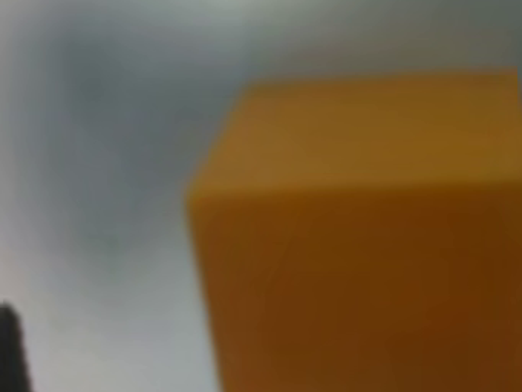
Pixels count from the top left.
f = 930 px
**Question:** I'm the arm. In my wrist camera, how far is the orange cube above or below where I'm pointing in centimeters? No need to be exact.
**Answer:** Up by 1 centimeter

